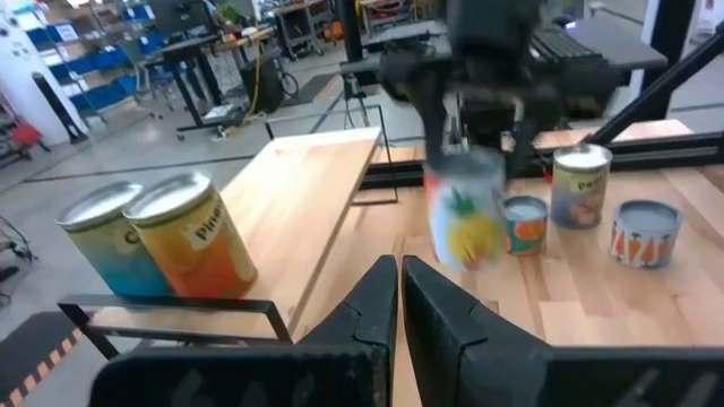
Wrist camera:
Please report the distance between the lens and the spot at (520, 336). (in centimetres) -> about 6.0 cm
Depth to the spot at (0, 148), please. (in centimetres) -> about 422.4 cm
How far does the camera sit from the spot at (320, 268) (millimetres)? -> about 334 mm
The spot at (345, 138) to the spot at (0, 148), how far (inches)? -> about 220.6 in
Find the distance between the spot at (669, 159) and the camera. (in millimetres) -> about 574 mm
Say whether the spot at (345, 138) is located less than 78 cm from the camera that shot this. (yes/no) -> yes
